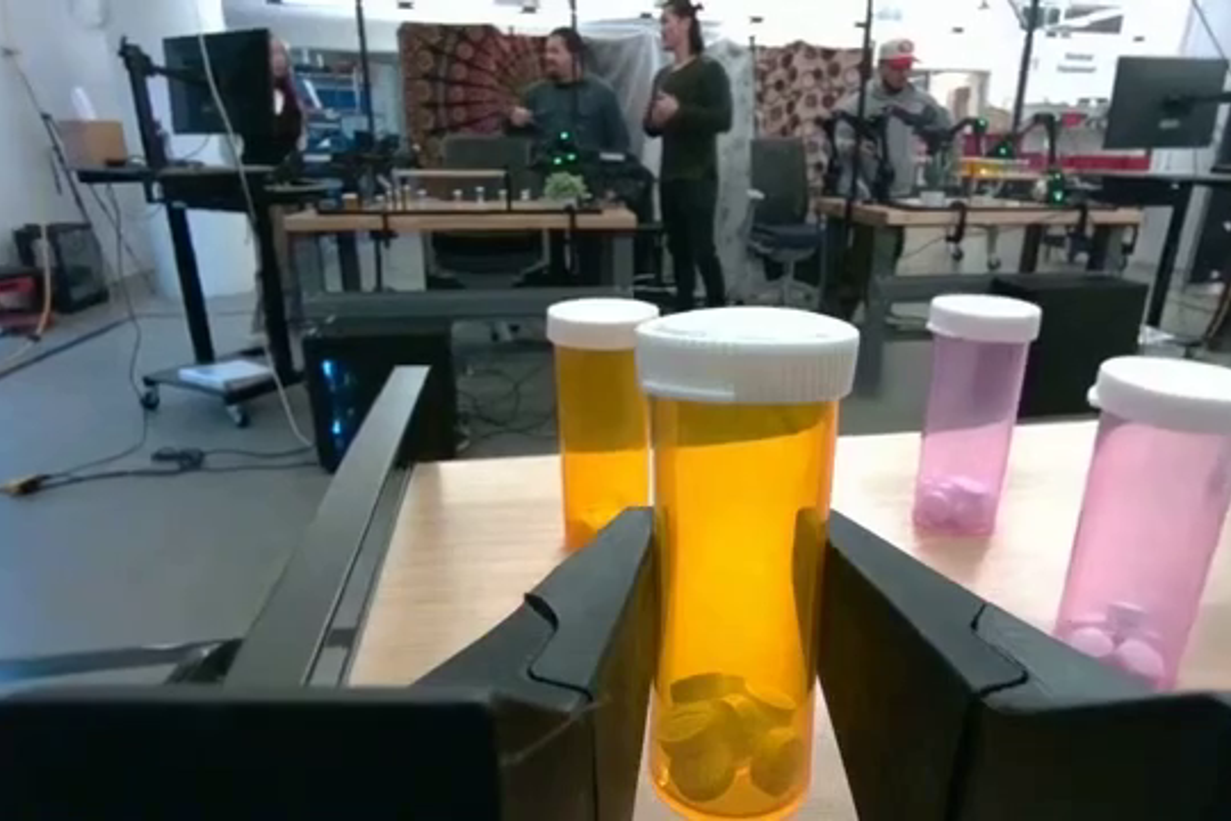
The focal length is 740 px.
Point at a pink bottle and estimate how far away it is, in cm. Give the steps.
Position in the image: (1184, 409)
Edge pixels: (1086, 491), (1217, 536)
Apparent size = sqrt((1217 - 1086)^2 + (536 - 491)^2) = 139 px
Actual size: about 2.4 cm
Depth = focal length * actual size / apparent size = 740 * 2.4 / 139 = 12.8 cm
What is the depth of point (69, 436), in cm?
278.1
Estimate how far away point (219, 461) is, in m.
2.606
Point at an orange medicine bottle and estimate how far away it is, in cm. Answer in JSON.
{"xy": [744, 366], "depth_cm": 8.0}
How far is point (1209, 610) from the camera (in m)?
0.166
